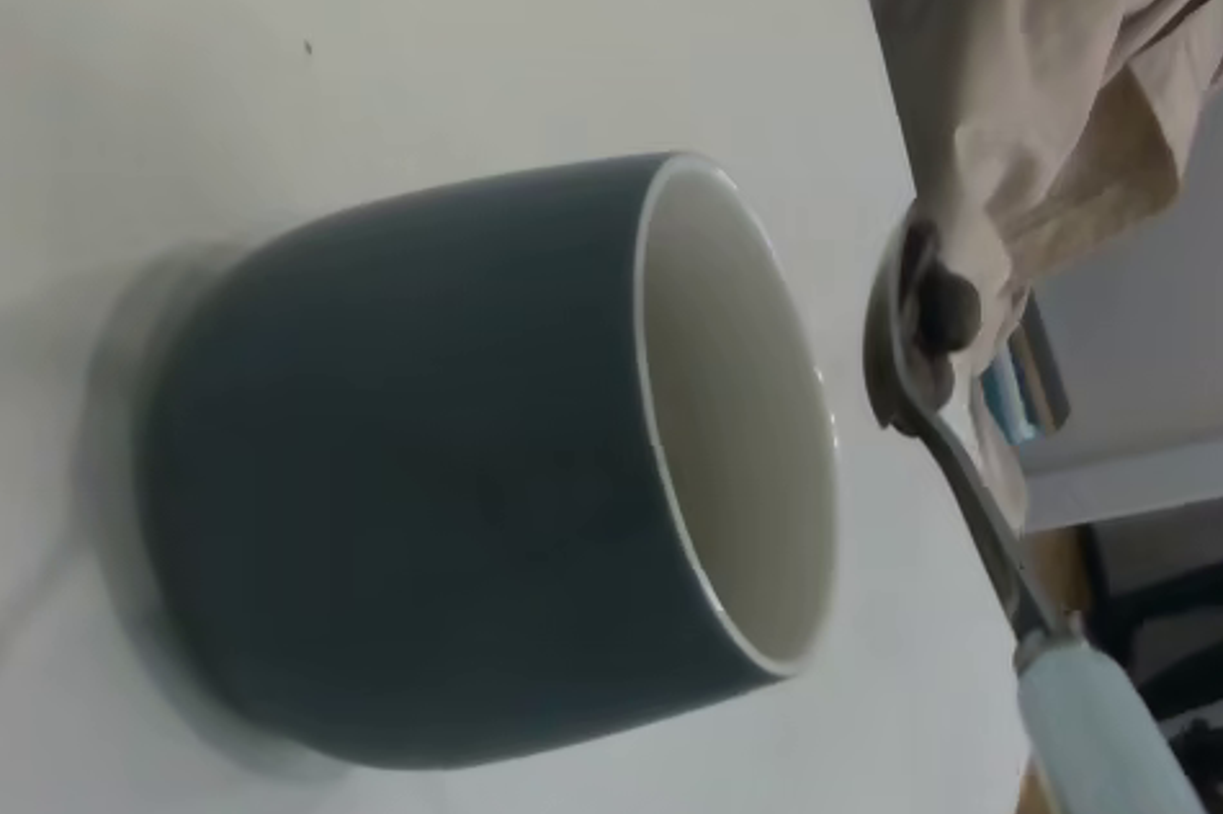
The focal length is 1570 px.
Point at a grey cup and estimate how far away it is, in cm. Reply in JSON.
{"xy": [449, 467], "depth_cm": 21.1}
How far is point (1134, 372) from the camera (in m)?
1.409
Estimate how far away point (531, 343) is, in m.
0.206
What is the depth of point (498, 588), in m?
0.214
